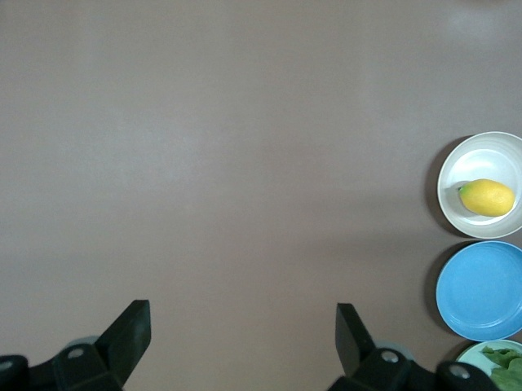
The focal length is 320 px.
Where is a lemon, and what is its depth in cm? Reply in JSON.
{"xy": [487, 197], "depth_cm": 52.7}
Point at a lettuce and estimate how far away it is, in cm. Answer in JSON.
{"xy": [507, 363], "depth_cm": 58.2}
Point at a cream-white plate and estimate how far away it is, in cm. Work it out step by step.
Pixel: (461, 168)
Edge pixels: (479, 133), (479, 238)
Apparent span = 238 − 133 = 105 px
Actual span ≈ 19.1 cm
Depth = focal length × actual span ÷ apparent span = 320 × 19.1 ÷ 105 = 58.2 cm
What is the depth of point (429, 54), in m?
0.576
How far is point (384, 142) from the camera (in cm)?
58.8
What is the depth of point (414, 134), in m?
0.586
